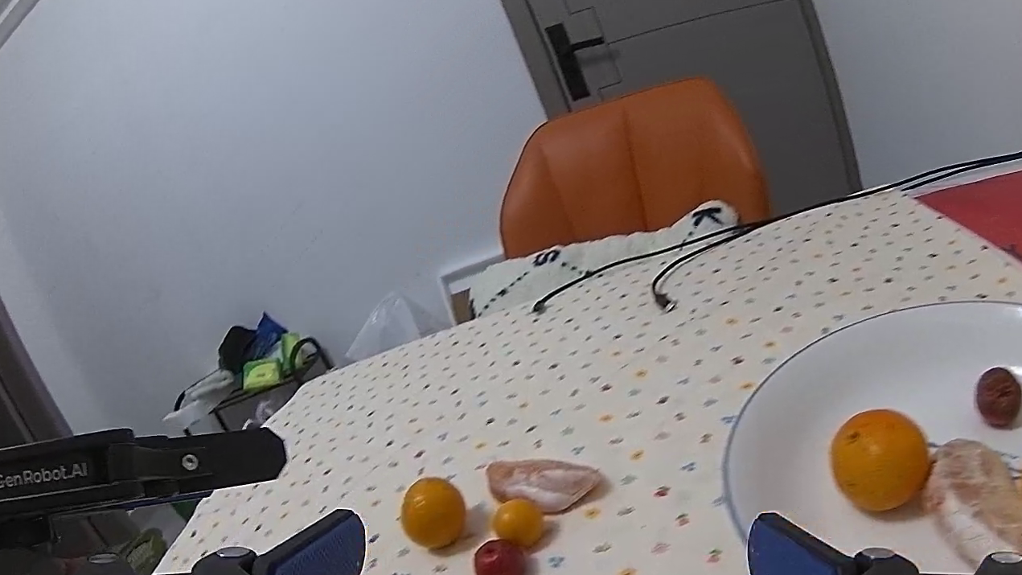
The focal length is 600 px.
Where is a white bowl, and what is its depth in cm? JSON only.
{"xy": [918, 361], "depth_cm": 26.1}
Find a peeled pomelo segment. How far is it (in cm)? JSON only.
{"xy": [552, 485], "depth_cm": 30.3}
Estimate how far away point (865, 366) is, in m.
0.271
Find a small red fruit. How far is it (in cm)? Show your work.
Position in the image: (498, 561)
Endpoints: (474, 566), (524, 566)
Size in pixels = 524 - 474 = 50 px
Physical size ≈ 2.3 cm
Distance = focal length * physical size / size in pixels = 600 * 2.3 / 50 = 27.6 cm
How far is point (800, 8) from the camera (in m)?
1.439
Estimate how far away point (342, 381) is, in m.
0.634
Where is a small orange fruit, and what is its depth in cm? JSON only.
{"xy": [878, 449], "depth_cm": 20.2}
